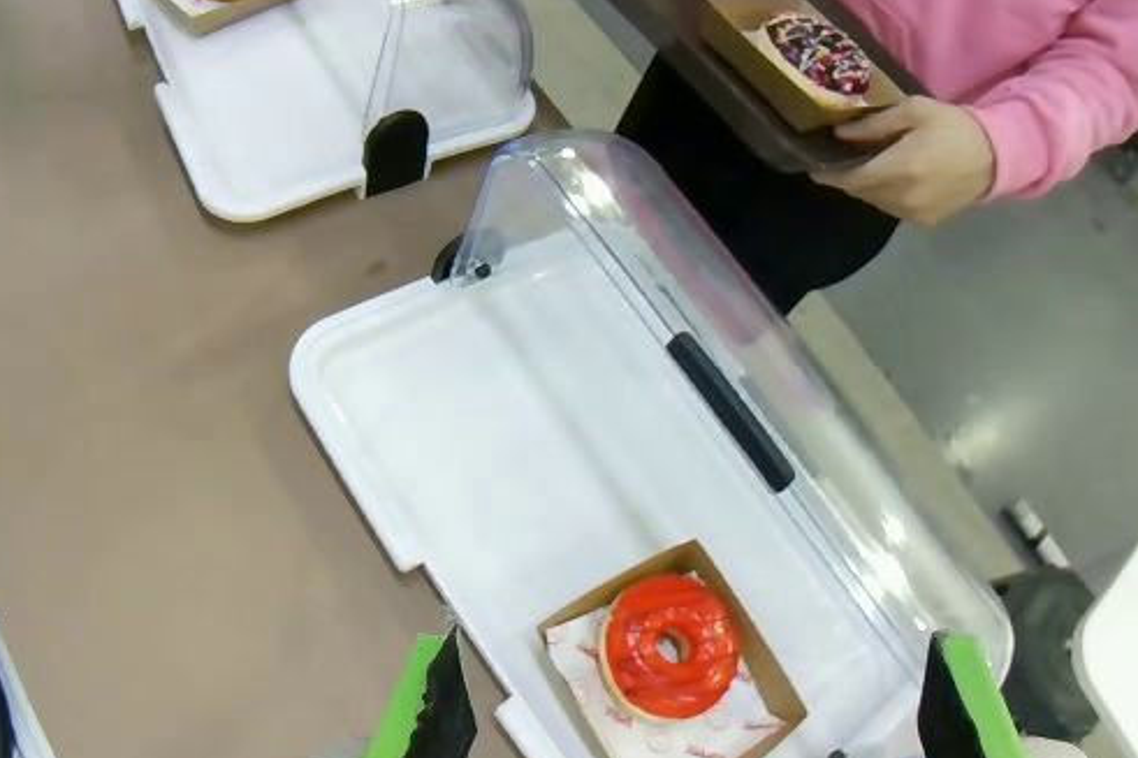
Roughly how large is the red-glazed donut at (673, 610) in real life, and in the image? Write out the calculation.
Real size ≈ 9.1 cm
Opposite edges: (669, 576), (669, 717)
Size in the image = 717 - 576 = 141 px
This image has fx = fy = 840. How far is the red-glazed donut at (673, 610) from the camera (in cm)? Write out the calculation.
Distance from the camera = focal length × real size / size in the image = 840 × 9.1 / 141 = 54.2 cm
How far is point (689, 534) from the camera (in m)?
0.593
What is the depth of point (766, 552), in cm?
60.9
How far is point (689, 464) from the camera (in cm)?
61.9
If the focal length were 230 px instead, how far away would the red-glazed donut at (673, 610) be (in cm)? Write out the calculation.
Distance from the camera = focal length × real size / size in the image = 230 × 9.1 / 141 = 14.8 cm
